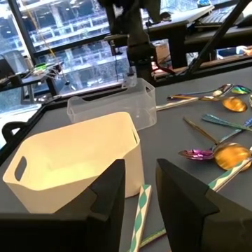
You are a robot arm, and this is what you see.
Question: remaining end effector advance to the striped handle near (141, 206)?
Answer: 0.146 m.

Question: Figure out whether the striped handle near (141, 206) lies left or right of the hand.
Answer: Right.

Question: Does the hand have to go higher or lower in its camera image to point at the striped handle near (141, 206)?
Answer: Down.

